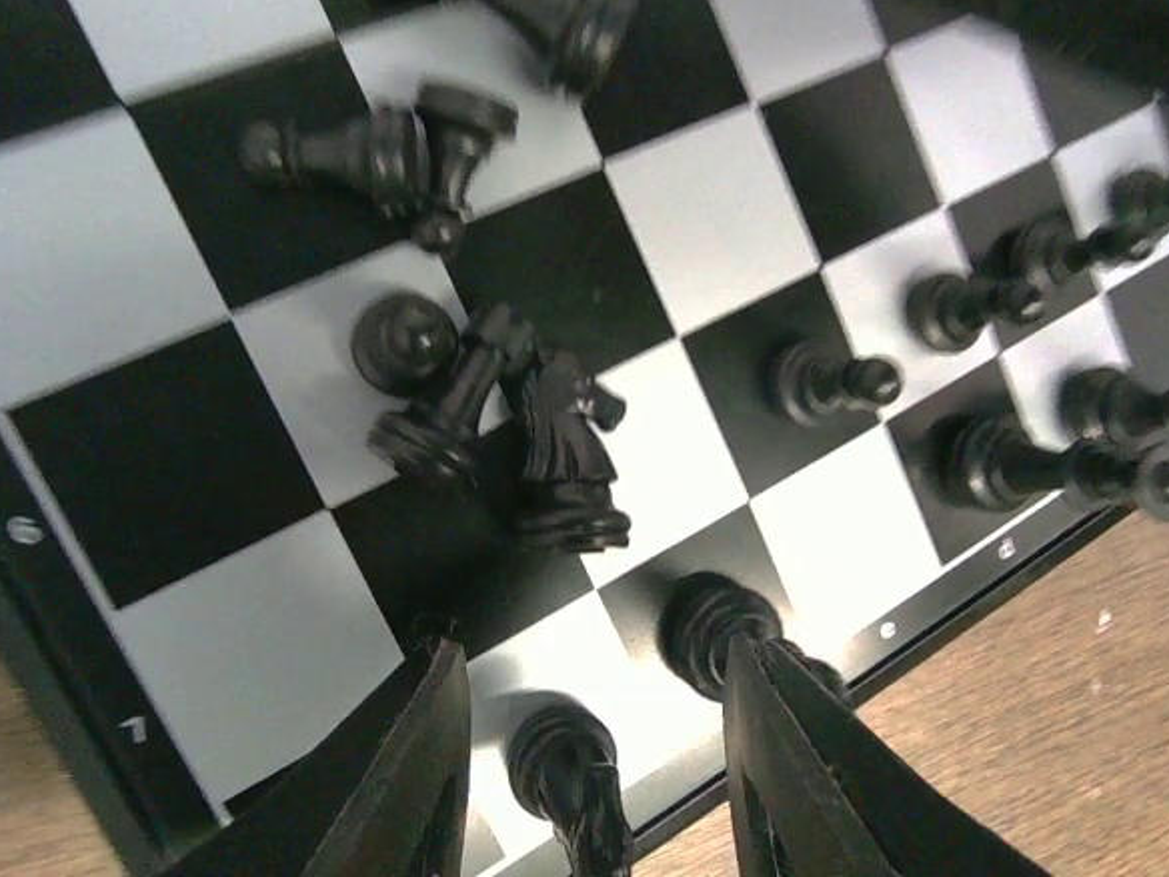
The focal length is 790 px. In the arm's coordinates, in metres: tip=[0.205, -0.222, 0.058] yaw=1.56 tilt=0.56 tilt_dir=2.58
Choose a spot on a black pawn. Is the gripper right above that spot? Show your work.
Black pawn: at (561, 755)
Going straight down, the gripper lands at: (534, 625)
Gap right in the picture ≈ 0.002 m
Gap up in the picture ≈ -0.017 m
Picture right, in the arm's axes = (cos(yaw), sin(yaw)) = (cos(1.56), sin(1.56)) = (0.011, 1.000)
Picture up, in the arm's axes = (-sin(yaw), cos(yaw)) = (-1.000, 0.011)
Move = gap right * picture right + gap up * picture up = 0.002 * (0.011, 1.000) + (-0.017) * (-1.000, 0.011) = (0.017, 0.002) m
Target = tip + move = (0.205, -0.222) + (0.017, 0.002) = (0.222, -0.220) m
Distance to move = sqrt(0.017^2 + 0.002^2) = 0.017 m
Lined up (within 0.02 m)? 0.017 < 0.02, so yes
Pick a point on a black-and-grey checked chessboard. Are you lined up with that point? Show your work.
Black-and-grey checked chessboard: at (801, 141)
Going straight down, the gripper lands at: (534, 625)
Gap right in the picture ≈ 0.050 m
Gap up in the picture ≈ 0.084 m
Picture right, in the arm's axes = (cos(yaw), sin(yaw)) = (cos(1.56), sin(1.56)) = (0.011, 1.000)
Picture up, in the arm's axes = (-sin(yaw), cos(yaw)) = (-1.000, 0.011)
Move = gap right * picture right + gap up * picture up = 0.050 * (0.011, 1.000) + 0.084 * (-1.000, 0.011) = (-0.083, 0.051) m
Target = tip + move = (0.205, -0.222) + (-0.083, 0.051) = (0.122, -0.171) m
Distance to move = sqrt((-0.083)^2 + 0.051^2) = 0.097 m
Lined up (within 0.02 m)? 0.097 >= 0.02, so no
